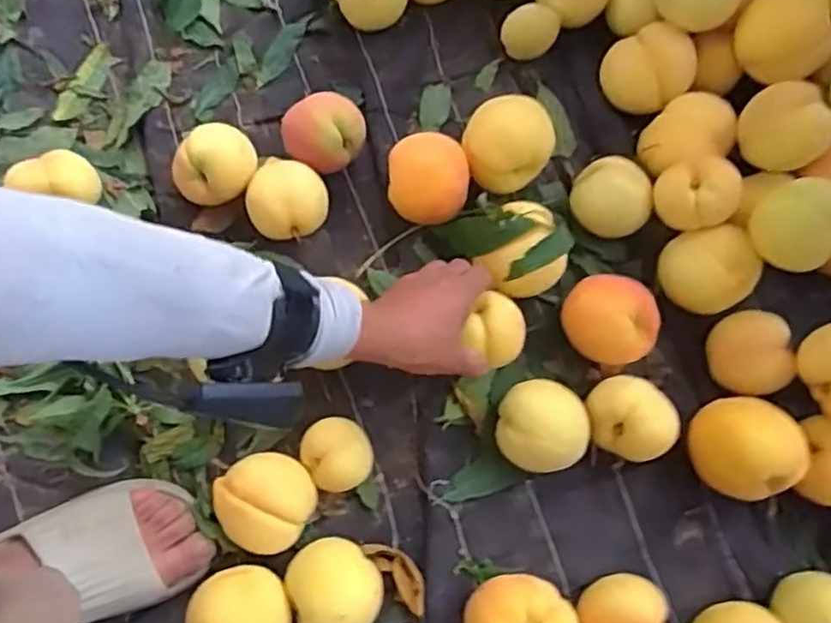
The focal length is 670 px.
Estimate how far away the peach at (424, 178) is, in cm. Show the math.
Opposite edges: (427, 131), (427, 225)
Physical span ≈ 8.3 cm
Apparent span = 225 - 131 = 94 px
Distance from the camera = focal length · physical span / apparent span = 670 · 8.3 / 94 = 59.2 cm
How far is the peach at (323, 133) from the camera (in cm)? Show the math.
Opposite edges: (280, 130), (366, 130)
Physical span ≈ 7.8 cm
Apparent span = 366 - 280 = 86 px
Distance from the camera = focal length · physical span / apparent span = 670 · 7.8 / 86 = 60.8 cm
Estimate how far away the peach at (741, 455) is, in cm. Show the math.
Opposite edges: (687, 448), (810, 449)
Physical span ≈ 9.8 cm
Apparent span = √((810 - 687)² + (449 - 448)²) = 123 px
Distance from the camera = focal length · physical span / apparent span = 670 · 9.8 / 123 = 53.4 cm
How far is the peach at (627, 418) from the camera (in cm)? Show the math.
Opposite edges: (590, 418), (680, 418)
Physical span ≈ 7.3 cm
Apparent span = 680 - 590 = 90 px
Distance from the camera = focal length · physical span / apparent span = 670 · 7.3 / 90 = 54.3 cm
